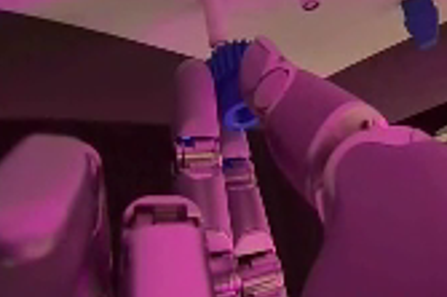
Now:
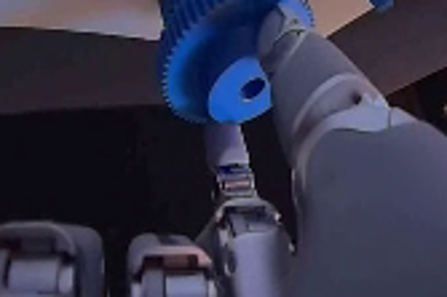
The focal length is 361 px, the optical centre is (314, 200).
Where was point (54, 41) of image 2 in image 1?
[51, 38]
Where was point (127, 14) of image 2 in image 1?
[146, 15]
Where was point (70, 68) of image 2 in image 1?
[65, 73]
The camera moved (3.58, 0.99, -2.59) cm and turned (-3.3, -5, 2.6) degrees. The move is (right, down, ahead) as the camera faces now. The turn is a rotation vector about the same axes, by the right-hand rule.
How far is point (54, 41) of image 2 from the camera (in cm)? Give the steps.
Same point in image 1: (51, 38)
Lens distortion: too large to triangulate
Depth by eye ≈ 16.8 cm
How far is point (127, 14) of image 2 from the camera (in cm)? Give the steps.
Same point in image 1: (146, 15)
Lens distortion: too large to triangulate
Depth by eye ≈ 16.7 cm
